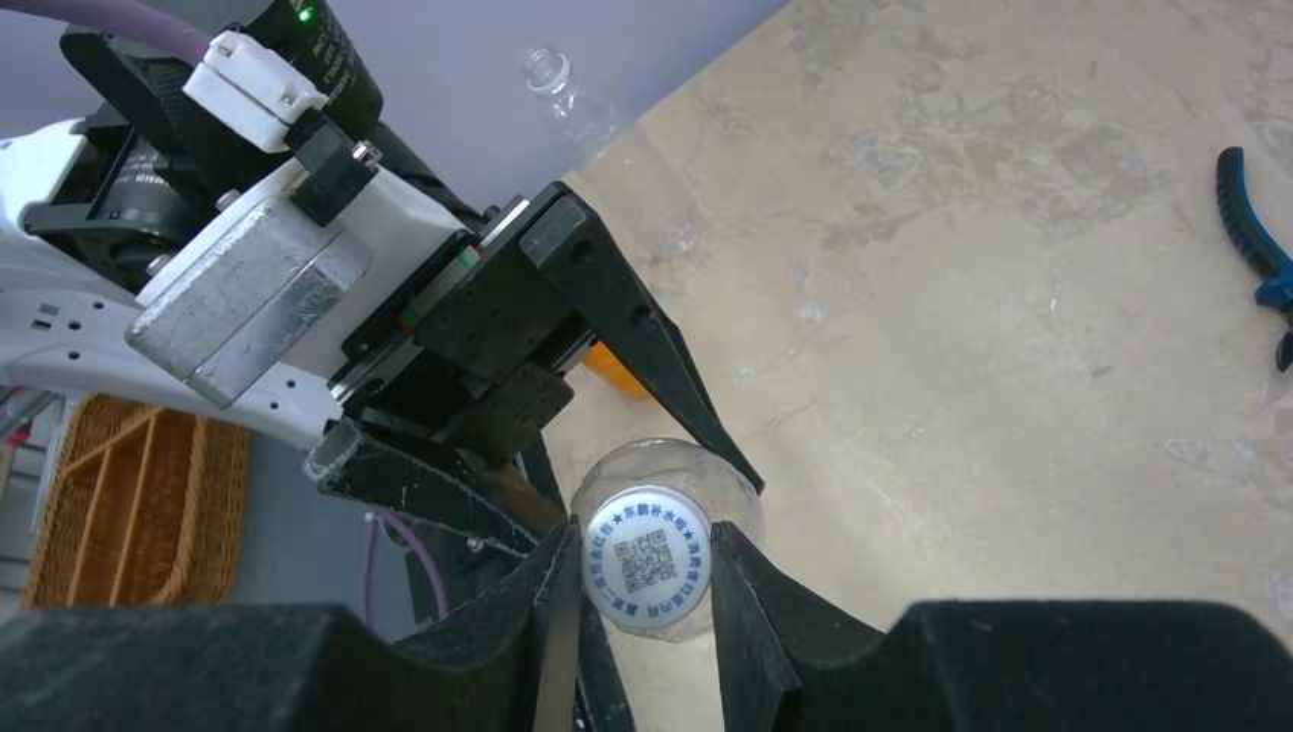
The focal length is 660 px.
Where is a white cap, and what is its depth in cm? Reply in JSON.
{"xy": [648, 526], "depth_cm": 14.0}
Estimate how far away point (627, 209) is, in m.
0.54
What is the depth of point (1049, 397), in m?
0.40
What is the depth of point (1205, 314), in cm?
38.2
